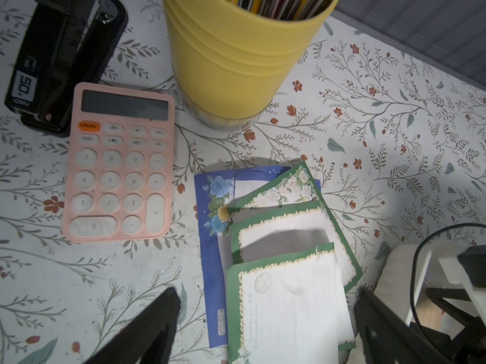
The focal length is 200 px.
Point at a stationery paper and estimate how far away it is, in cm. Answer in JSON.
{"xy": [281, 290], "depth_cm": 21.4}
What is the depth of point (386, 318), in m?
0.073
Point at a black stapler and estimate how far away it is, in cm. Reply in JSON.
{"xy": [60, 59], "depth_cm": 17.1}
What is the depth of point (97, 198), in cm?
18.6
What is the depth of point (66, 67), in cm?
17.9
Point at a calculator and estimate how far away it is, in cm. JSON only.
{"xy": [119, 190], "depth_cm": 19.2}
